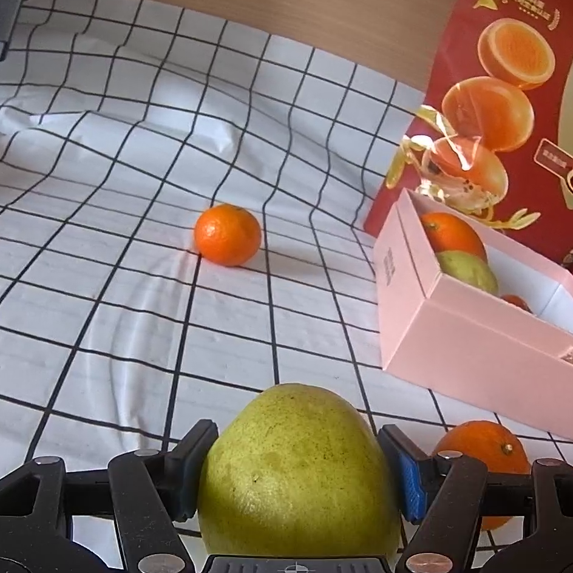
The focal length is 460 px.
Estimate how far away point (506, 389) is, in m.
0.248
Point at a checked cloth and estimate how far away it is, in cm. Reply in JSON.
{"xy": [20, 288], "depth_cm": 19.9}
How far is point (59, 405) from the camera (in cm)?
15.5
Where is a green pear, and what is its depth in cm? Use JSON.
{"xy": [297, 470], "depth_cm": 9.9}
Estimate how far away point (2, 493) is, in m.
0.074
